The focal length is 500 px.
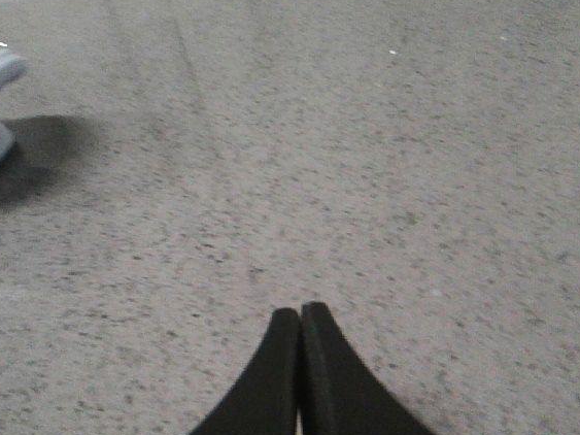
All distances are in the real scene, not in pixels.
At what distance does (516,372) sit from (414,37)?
0.847ft

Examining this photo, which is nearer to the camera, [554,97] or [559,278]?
[559,278]

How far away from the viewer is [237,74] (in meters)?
0.371

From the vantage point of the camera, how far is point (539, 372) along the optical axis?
0.580 ft

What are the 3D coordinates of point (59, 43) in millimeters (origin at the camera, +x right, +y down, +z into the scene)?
(-215, -162, 477)

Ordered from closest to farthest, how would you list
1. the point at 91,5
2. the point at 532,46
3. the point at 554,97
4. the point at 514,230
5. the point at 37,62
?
1. the point at 514,230
2. the point at 554,97
3. the point at 532,46
4. the point at 37,62
5. the point at 91,5

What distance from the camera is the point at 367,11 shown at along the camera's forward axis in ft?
1.326

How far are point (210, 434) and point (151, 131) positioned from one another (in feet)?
0.967

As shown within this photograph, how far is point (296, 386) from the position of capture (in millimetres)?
83

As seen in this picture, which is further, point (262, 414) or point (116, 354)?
point (116, 354)

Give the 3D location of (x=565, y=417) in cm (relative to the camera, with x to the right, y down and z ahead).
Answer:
(9.0, 6.5, 16.5)

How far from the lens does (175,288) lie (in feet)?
0.780

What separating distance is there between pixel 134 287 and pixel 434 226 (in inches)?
5.67

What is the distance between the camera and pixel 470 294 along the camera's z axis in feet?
0.669

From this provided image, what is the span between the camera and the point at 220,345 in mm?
210

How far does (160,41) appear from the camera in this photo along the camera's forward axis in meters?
0.440

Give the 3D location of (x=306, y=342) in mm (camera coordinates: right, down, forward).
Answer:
(3, 23, 95)

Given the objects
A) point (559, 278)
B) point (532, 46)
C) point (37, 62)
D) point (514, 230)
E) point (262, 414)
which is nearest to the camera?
point (262, 414)

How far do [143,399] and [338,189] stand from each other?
0.135 meters

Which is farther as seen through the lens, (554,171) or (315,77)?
(315,77)

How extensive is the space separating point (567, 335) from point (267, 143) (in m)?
0.188

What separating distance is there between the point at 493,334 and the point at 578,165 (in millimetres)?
106

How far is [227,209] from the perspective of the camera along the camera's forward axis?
26.9 cm
